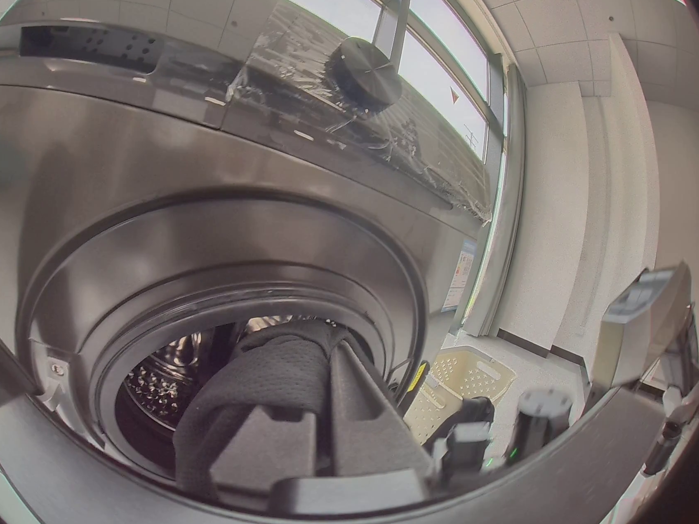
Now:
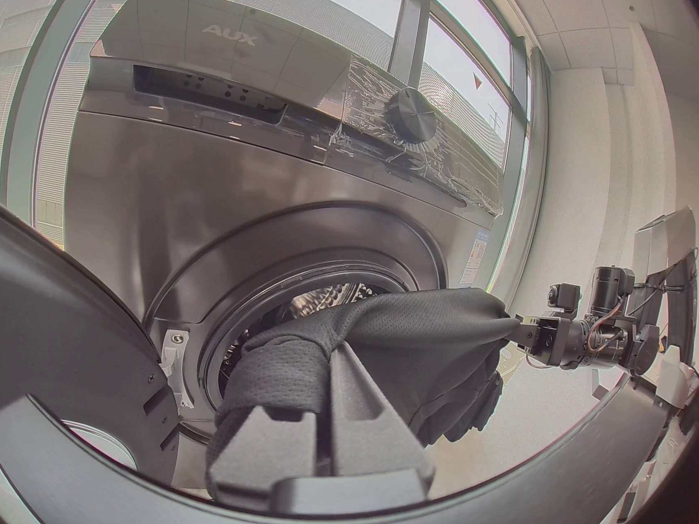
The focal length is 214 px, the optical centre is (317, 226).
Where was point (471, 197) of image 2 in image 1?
[455, 196]
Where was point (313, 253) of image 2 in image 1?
[215, 269]
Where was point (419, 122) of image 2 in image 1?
[376, 78]
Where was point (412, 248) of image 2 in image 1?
[377, 264]
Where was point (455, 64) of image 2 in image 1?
[432, 78]
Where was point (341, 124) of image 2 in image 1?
[245, 68]
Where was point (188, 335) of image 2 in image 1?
[68, 368]
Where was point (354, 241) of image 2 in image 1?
[283, 252]
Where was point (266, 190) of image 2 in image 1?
[131, 166]
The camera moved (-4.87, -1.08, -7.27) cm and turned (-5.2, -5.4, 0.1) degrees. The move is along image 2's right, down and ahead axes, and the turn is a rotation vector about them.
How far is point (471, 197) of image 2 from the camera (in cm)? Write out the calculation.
Match in image 1: (455, 196)
Lens distortion: too large to triangulate
Depth by eye ≈ 27.2 cm
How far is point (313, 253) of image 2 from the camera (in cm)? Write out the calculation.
Match in image 1: (215, 269)
Lens distortion: too large to triangulate
Depth by eye ≈ 20.9 cm
